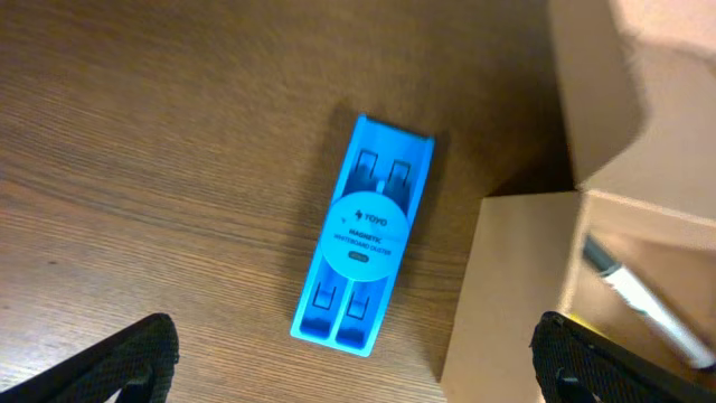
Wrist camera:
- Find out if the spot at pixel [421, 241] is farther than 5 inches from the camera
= Yes
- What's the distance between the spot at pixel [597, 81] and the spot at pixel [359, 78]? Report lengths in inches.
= 5.7
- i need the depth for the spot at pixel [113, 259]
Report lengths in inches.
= 9.2
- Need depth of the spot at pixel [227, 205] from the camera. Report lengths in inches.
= 9.4
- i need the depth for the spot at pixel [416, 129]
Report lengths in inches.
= 9.9
